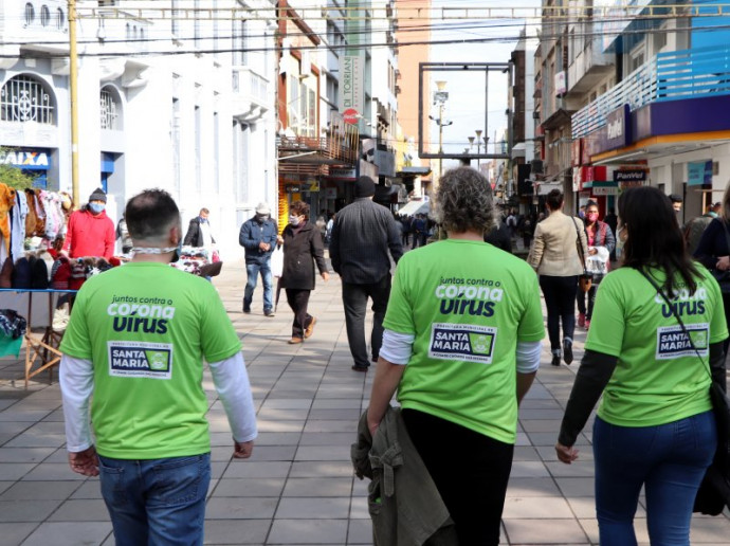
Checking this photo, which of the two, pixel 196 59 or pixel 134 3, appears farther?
pixel 196 59

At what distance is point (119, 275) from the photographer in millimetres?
3299

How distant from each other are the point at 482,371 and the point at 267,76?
1361 inches

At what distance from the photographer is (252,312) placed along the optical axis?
15.4 m

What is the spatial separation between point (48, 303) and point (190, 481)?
6.59 m

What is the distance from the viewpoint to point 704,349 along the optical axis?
11.7 feet

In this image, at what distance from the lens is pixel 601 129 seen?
2920cm

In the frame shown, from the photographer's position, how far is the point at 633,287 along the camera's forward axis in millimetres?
3492

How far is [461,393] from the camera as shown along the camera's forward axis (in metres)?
3.40

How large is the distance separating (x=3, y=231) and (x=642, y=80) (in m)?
17.3

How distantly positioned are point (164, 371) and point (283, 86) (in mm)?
37934

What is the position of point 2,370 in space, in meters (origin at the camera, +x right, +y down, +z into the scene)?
(-3.58, 0.97, 9.91)

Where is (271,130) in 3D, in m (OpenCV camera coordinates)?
(-3.52, -5.36, 37.72)

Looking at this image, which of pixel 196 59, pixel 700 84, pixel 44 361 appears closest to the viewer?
pixel 44 361

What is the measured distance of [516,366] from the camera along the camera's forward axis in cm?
365

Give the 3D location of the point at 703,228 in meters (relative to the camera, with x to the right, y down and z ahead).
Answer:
(3.25, -0.43, 9.64)

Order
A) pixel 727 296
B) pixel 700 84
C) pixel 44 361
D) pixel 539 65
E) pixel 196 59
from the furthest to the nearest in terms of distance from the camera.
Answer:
1. pixel 539 65
2. pixel 196 59
3. pixel 700 84
4. pixel 44 361
5. pixel 727 296

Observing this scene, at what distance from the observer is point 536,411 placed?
7816 mm

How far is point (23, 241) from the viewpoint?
404 inches

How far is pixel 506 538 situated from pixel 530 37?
14.6 m

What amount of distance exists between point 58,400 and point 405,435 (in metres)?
5.71

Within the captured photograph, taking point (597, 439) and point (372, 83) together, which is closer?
point (597, 439)

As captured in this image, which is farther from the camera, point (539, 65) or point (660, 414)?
point (539, 65)
